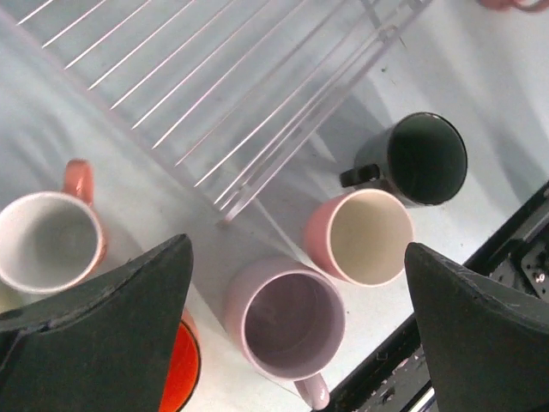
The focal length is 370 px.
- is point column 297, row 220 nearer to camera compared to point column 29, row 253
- no
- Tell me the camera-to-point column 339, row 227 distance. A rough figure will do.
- 15 inches
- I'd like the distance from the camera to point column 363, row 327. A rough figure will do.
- 16 inches
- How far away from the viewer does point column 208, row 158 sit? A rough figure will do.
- 15 inches
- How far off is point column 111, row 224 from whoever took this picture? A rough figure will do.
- 14 inches
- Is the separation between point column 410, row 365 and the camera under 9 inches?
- no
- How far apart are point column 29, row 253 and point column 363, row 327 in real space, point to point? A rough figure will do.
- 13 inches
